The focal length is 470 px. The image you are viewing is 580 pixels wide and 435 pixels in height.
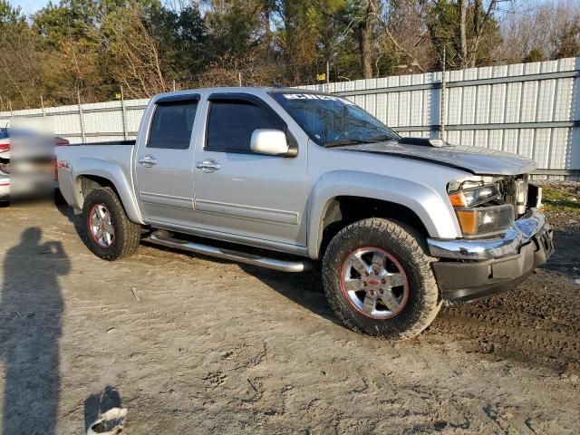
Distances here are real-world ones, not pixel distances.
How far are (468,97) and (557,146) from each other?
1907 millimetres

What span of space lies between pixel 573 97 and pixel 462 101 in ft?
6.41

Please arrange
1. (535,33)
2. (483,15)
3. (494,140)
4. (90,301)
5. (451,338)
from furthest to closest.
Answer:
(535,33), (483,15), (494,140), (90,301), (451,338)

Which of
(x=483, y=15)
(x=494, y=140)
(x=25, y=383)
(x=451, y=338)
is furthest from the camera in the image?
(x=483, y=15)

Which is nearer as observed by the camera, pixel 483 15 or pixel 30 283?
pixel 30 283

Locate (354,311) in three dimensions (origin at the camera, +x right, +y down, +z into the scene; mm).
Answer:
(470, 680, 3428)

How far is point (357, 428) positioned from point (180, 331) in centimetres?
165

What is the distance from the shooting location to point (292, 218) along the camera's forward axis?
3.77 metres

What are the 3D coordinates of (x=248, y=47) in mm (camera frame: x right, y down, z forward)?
(-2112, -8705, 24234)

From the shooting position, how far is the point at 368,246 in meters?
3.30

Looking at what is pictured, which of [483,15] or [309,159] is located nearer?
[309,159]

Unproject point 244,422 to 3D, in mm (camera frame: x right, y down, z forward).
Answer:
(-242, 1086, 2504)

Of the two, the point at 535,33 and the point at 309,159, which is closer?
the point at 309,159

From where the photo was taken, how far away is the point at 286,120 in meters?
3.80

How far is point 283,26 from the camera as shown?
24078mm

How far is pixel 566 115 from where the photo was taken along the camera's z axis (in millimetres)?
8664

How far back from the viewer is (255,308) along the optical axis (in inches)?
157

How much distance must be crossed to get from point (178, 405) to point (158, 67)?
19951mm

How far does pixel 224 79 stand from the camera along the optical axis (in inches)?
722

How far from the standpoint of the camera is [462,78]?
953cm

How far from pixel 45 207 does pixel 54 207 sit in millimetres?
153

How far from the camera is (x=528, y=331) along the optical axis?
11.3 ft

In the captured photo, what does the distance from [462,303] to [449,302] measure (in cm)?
8
